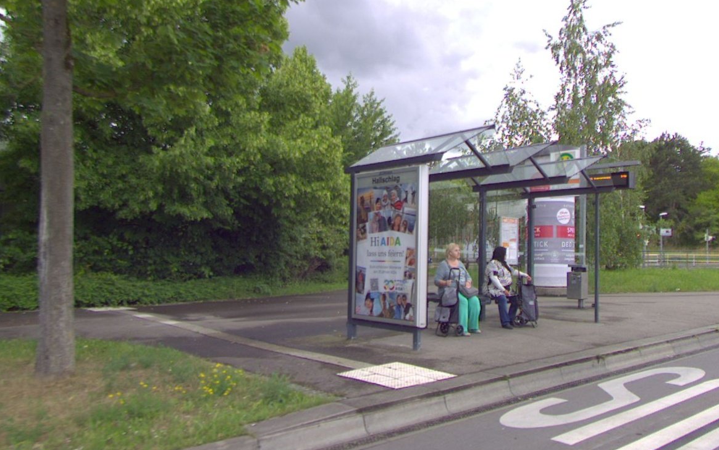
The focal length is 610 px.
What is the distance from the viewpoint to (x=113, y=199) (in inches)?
570

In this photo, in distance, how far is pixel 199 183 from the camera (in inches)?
591

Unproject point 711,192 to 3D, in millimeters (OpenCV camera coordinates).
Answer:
(45925, -4030, 80996)

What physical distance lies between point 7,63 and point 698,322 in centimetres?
1093

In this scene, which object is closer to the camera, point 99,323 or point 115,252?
point 99,323

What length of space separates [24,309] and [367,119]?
20.5 meters

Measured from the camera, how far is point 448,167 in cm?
964

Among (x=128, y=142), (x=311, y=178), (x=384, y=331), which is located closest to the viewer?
(x=384, y=331)

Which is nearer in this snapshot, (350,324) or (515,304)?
(350,324)

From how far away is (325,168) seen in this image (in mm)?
17203

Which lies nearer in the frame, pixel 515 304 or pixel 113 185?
pixel 515 304

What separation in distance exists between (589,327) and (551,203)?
8.14 metres

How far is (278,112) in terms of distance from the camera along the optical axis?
756 inches

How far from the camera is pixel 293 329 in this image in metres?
9.62

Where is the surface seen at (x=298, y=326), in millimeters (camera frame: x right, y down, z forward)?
(-992, 1584, 9950)

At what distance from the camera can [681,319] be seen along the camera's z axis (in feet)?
36.0

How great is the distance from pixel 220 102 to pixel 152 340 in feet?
29.2

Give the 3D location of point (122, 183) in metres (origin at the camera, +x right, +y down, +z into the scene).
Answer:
(-5.72, -0.94, 14.67)

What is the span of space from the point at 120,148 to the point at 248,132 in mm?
3197

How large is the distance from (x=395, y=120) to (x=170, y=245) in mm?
18372

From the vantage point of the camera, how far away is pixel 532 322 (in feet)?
34.2

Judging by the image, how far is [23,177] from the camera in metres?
15.4

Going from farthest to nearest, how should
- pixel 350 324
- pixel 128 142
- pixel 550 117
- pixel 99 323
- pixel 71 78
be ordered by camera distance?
pixel 550 117 → pixel 128 142 → pixel 99 323 → pixel 350 324 → pixel 71 78
